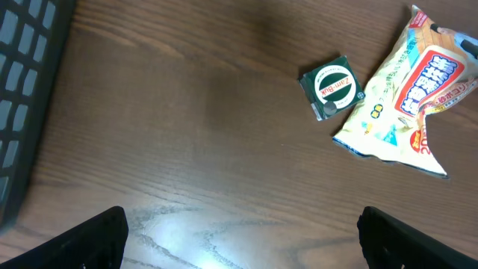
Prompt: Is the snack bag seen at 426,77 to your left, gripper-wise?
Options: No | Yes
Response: No

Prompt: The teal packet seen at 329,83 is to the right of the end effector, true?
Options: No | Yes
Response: Yes

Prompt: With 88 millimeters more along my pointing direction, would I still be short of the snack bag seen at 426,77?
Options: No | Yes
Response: Yes

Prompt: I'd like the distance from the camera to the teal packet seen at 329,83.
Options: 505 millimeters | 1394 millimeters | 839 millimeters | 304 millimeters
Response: 304 millimeters

